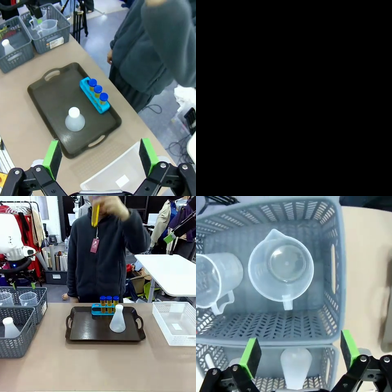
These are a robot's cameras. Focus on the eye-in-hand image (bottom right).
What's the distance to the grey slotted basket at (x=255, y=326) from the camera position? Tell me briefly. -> Estimated at 280 mm.
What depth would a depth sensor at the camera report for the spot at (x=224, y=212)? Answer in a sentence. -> I'd estimate 179 mm.
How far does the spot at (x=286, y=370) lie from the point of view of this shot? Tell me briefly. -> Looks like 312 mm.
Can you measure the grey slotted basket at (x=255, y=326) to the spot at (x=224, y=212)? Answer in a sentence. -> My estimate is 214 mm.
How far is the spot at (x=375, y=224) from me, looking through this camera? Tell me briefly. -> About 284 mm from the camera.
